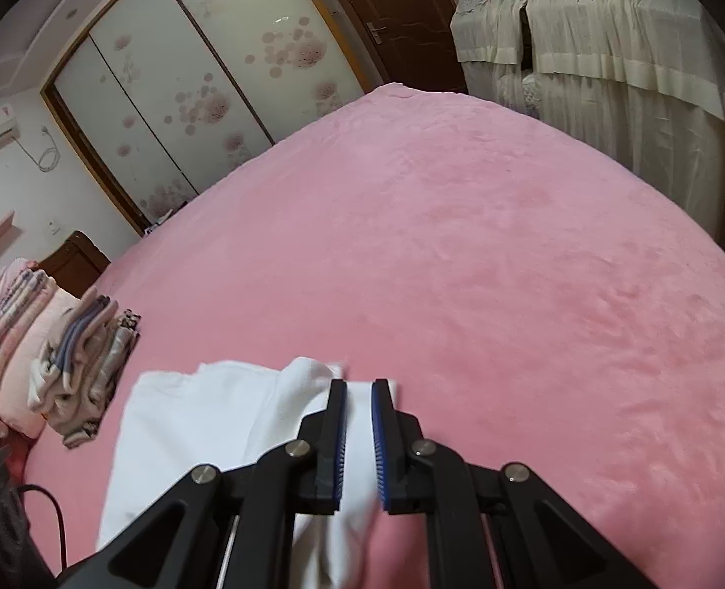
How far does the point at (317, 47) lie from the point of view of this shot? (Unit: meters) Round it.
Around 1.45 meters.

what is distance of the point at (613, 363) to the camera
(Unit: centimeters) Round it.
Somewhere near 12 centimeters.

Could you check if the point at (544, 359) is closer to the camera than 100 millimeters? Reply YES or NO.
NO.

